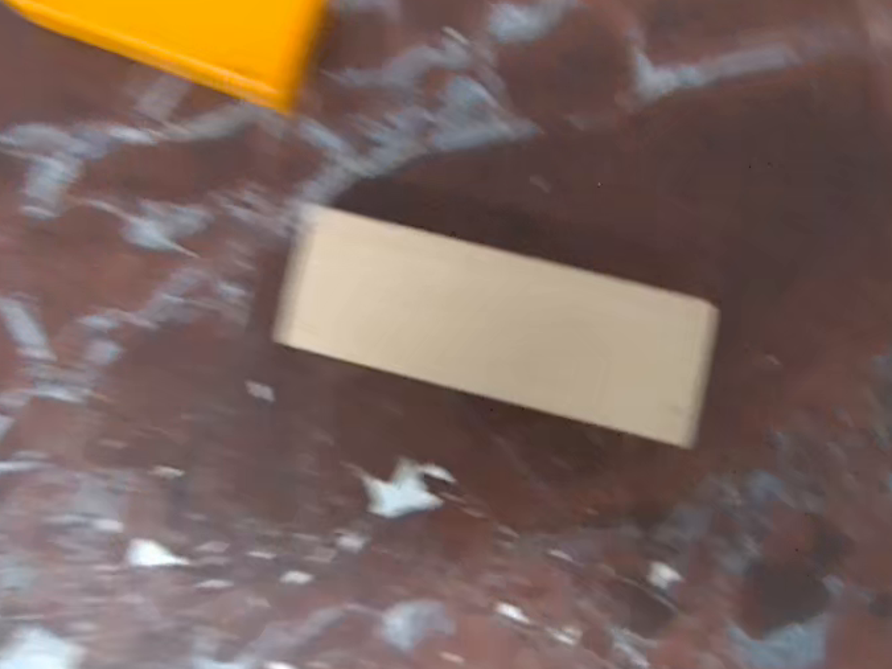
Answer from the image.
Prompt: What is the longest measurement of the tan block @ (504, 325)? No need to be exact.
Response: 8 cm

Prompt: Tell me the distance between the camera and the tan block @ (504, 325). No need to be exact.
Response: 16 cm

